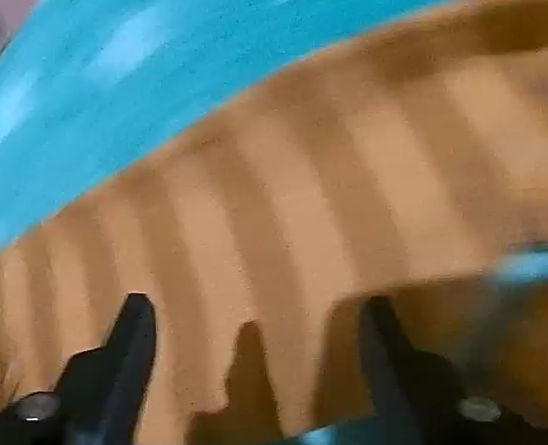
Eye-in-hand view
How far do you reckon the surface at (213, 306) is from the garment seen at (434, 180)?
4.2in
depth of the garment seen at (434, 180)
7.4in
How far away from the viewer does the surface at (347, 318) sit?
7.4in
